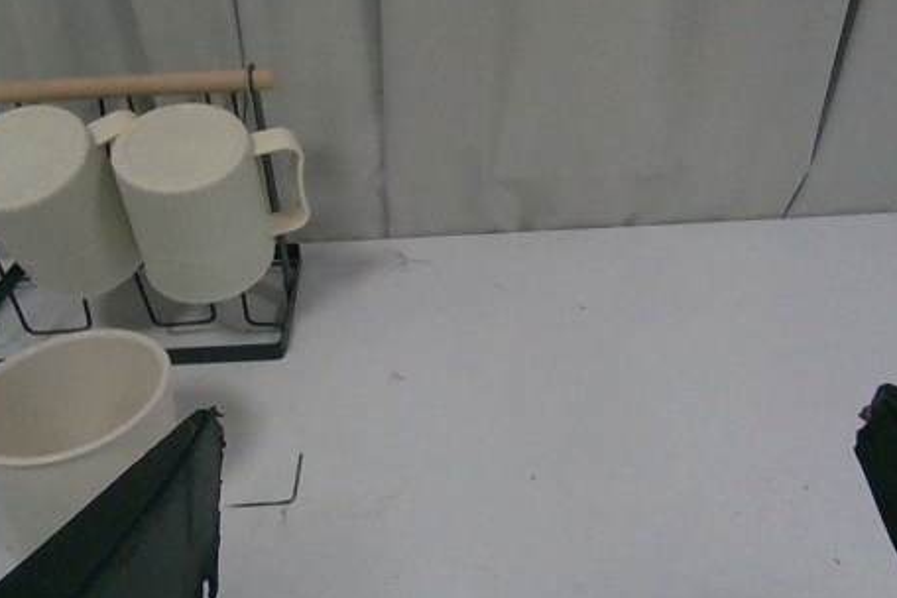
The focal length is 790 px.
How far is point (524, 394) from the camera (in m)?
0.497
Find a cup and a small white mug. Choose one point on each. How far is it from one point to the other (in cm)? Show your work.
Cup: at (67, 414), depth ≈ 41.6 cm
Small white mug: at (34, 174), depth ≈ 42.4 cm
Offset in the image plane ≈ 13.1 cm
Depth offset = 42.4 - 41.6 = 0.8 cm
Straight-line distance = √(offset in the image plane² + depth offset²) = √(13.1² + 0.8²) = 13.1 cm
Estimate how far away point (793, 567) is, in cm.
38.2
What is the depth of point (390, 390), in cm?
50.1
